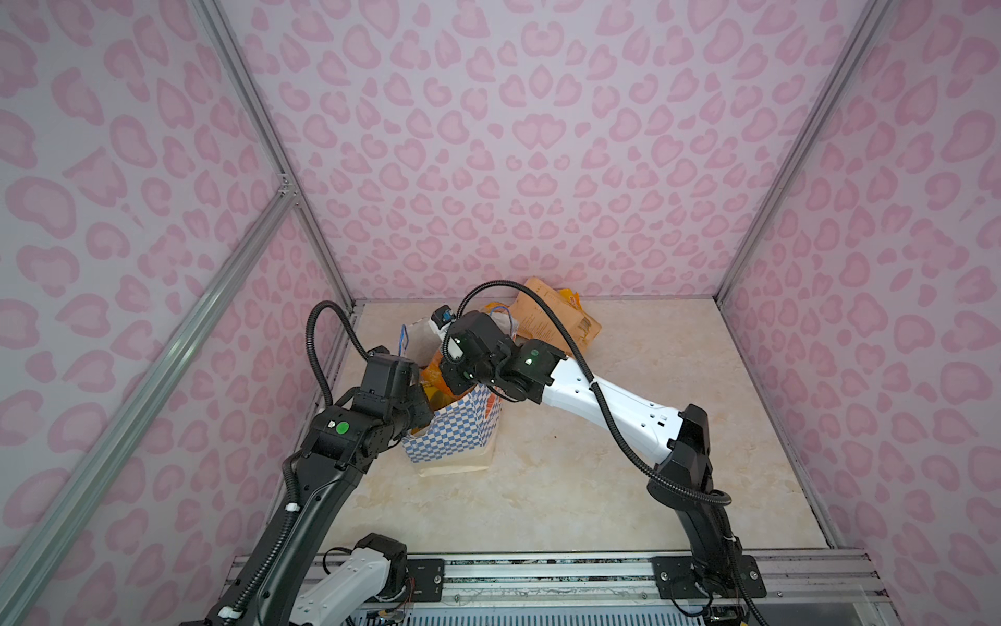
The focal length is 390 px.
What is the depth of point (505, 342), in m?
0.59
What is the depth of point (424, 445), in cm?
75.5
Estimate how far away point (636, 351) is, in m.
1.11
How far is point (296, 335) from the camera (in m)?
0.99
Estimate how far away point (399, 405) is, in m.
0.60
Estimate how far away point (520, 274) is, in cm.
119.0
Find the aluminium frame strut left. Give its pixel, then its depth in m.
(259, 234), 0.805 m
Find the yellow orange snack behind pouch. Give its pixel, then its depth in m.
(566, 292), 1.184 m
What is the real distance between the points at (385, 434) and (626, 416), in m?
0.31
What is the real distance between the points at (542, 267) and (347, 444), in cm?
83.8
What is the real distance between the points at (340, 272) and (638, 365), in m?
0.91
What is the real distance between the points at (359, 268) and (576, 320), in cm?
66.0
